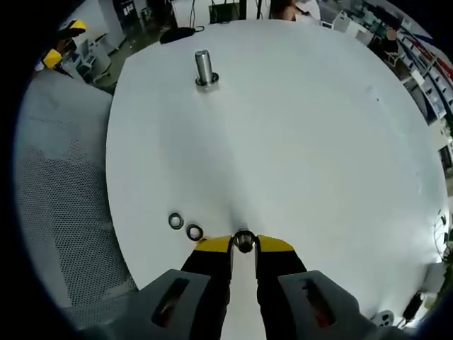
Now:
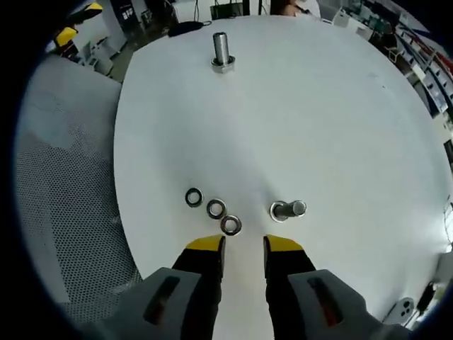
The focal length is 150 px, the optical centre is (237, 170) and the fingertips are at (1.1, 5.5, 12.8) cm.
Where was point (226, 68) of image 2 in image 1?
[210, 87]
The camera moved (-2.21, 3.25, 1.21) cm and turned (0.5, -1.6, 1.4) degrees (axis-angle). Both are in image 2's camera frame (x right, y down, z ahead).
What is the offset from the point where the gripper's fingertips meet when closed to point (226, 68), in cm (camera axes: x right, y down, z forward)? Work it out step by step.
Same point in image 1: (210, 87)
Lens distortion: too large to triangulate
Estimated depth: about 18.6 cm
Right of the camera: about -1.7 cm
Down from the camera: about -15.2 cm
Offset = (right, down, depth) - fingertips = (-1.7, -15.2, 18.6) - (1.1, 5.5, 12.8) = (-2.8, -20.7, 5.8) cm
Between the fingers? no
